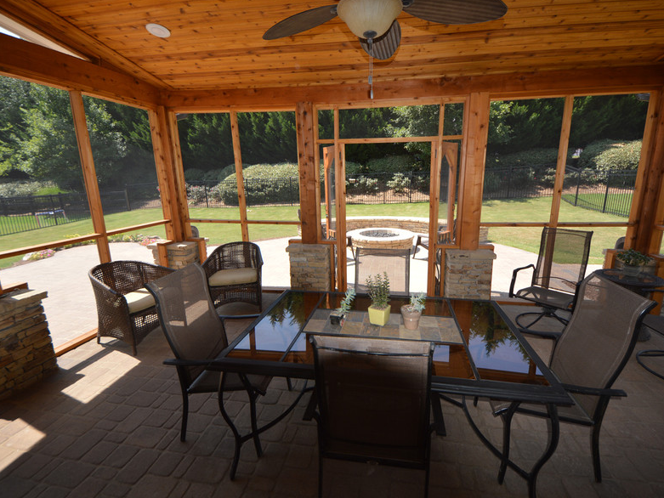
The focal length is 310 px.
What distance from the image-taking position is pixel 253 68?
3.78 meters

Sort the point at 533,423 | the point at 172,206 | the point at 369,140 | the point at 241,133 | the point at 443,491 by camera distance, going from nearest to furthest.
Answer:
1. the point at 443,491
2. the point at 533,423
3. the point at 369,140
4. the point at 172,206
5. the point at 241,133

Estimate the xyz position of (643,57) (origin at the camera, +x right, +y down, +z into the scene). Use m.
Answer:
(3.49, -2.14, 3.10)

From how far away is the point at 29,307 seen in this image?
3072mm

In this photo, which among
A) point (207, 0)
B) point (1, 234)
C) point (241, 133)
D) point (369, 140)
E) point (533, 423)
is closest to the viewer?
point (533, 423)

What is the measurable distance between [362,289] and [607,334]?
6.98 ft

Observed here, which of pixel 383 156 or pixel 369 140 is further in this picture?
pixel 383 156

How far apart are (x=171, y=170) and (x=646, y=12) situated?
5.98 meters

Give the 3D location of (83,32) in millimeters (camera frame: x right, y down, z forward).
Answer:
(-2429, -2155, 3235)

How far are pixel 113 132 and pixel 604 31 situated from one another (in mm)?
19697

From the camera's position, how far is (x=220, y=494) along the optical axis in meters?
1.93

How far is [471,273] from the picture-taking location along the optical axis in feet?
13.3

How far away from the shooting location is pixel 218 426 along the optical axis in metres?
2.45

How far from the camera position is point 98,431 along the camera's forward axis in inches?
97.9

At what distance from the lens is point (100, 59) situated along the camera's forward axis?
3.84m

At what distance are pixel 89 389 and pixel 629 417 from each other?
4.47m

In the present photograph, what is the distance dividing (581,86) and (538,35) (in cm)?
123

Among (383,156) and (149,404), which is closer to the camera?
(149,404)

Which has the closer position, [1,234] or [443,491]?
[443,491]

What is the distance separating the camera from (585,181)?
1129 cm

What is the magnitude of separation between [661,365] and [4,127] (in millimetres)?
20489

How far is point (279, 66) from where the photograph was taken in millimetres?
3675

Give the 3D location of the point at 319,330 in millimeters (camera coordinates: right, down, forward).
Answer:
(-72, 585, 2287)
